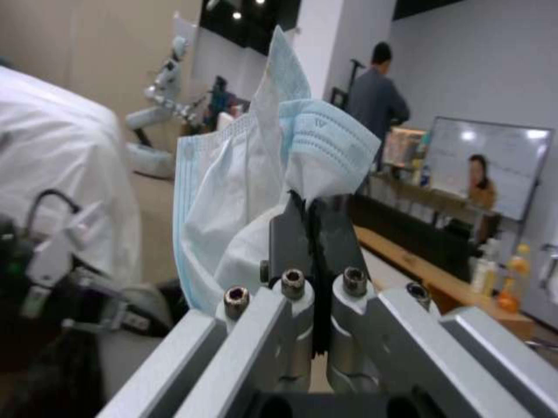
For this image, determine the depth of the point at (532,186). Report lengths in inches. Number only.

136.7

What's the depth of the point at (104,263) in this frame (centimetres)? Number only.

66.3

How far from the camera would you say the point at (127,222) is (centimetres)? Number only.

75.2

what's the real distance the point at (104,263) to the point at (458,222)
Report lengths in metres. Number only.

3.021

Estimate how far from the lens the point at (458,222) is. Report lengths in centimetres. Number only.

277.4

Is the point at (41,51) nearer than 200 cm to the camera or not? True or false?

false

